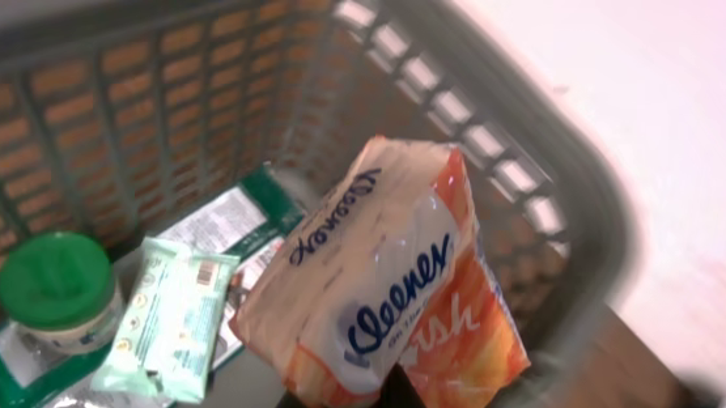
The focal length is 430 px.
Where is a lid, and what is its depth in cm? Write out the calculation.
Position in the image: (54, 281)
Opposite edges: (39, 236), (69, 327)
Apparent size = sqrt((69 - 39)^2 + (327 - 236)^2) = 96 px
Physical size ≈ 6.9 cm
Distance from the camera = focal length * physical size / apparent size = 430 * 6.9 / 96 = 30.9 cm
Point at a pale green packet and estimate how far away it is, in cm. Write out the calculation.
Position in the image: (156, 365)
Opposite edges: (146, 396), (185, 245)
Apparent size = sqrt((185 - 146)^2 + (396 - 245)^2) = 156 px
Physical size ≈ 13.1 cm
Distance from the camera = focal length * physical size / apparent size = 430 * 13.1 / 156 = 36.1 cm
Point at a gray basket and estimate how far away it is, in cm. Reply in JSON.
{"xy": [113, 105], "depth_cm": 26.5}
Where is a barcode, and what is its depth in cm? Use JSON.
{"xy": [208, 267], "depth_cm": 38.8}
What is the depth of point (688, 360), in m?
0.585
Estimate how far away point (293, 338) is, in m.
0.067
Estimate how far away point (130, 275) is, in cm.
37.6
